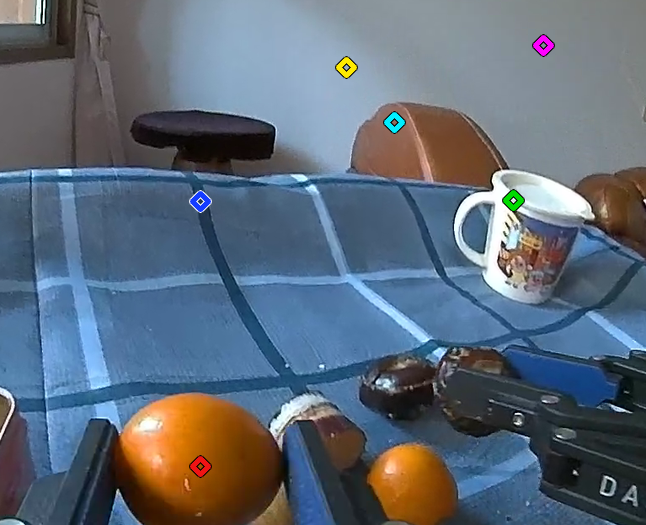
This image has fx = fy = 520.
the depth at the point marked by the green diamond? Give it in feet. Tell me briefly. The point marked by the green diamond sits about 1.4 feet away.
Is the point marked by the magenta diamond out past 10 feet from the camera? nope
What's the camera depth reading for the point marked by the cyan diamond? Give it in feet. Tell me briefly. 5.4 feet from the camera.
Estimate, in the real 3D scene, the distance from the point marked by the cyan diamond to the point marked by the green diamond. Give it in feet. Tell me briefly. roughly 4.2 feet
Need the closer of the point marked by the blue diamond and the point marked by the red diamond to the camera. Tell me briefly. Pretty sure it's the point marked by the red diamond.
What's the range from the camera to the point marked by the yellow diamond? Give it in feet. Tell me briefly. About 8.0 feet from the camera.
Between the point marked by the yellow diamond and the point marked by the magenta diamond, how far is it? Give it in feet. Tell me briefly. It comes to 3.5 feet.
